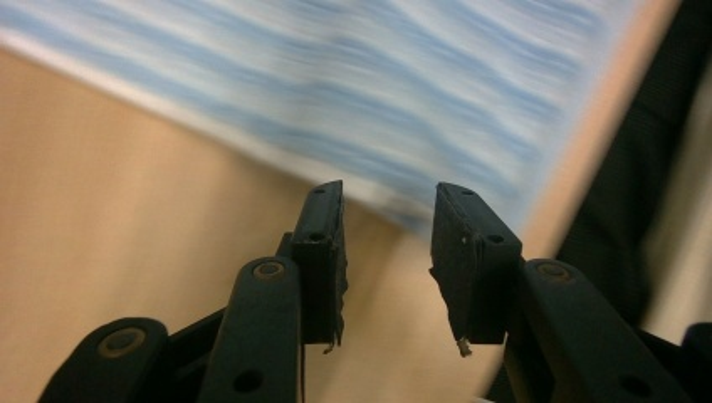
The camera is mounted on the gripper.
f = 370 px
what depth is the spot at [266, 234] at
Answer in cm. Its depth is about 16.5 centimeters.
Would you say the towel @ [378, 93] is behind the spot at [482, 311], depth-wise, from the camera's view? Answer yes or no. yes
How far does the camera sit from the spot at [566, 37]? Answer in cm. Its depth is about 16.0 centimeters.
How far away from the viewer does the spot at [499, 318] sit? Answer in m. Approximately 0.079 meters.
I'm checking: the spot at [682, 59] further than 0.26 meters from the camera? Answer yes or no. no
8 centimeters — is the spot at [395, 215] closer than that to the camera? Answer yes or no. no
